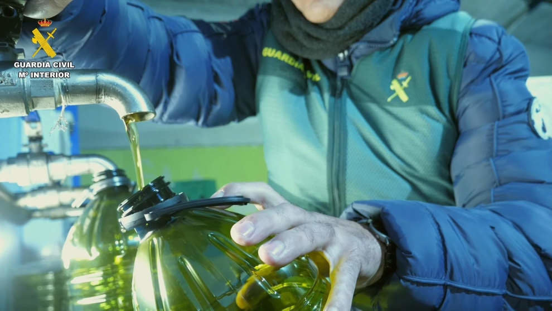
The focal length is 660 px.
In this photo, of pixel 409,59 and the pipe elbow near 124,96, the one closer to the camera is the pipe elbow near 124,96.
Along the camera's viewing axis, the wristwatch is 70 cm out.
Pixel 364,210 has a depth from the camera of 72 cm.
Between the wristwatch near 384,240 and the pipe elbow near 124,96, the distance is 31 cm.
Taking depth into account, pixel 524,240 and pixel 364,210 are 19 cm apart.
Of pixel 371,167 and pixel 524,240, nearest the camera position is pixel 524,240.
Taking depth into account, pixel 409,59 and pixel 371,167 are 17 cm apart.
